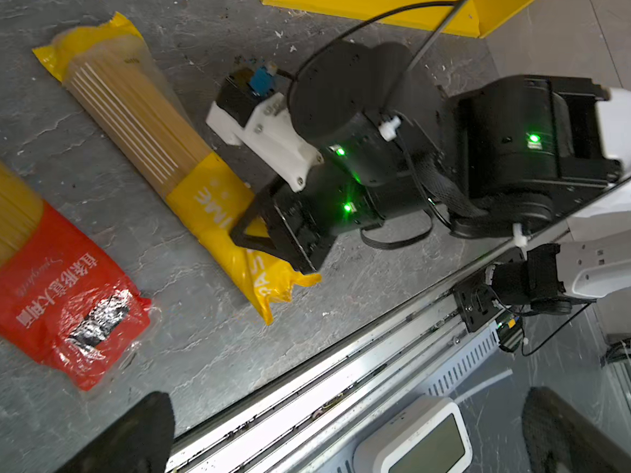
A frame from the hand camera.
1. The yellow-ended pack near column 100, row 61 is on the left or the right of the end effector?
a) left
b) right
a
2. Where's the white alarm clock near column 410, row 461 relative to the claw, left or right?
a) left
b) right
b
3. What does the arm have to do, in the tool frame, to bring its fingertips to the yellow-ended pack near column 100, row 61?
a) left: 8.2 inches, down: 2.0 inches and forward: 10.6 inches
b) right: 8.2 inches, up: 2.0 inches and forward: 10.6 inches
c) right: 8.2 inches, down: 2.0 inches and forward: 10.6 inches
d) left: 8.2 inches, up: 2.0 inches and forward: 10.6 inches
d
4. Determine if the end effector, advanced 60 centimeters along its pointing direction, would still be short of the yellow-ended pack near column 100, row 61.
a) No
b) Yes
a
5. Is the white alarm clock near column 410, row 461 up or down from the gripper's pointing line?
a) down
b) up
a
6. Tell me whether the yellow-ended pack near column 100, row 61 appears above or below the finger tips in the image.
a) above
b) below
a
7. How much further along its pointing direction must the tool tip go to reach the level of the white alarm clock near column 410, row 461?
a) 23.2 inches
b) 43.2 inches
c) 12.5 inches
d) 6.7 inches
d
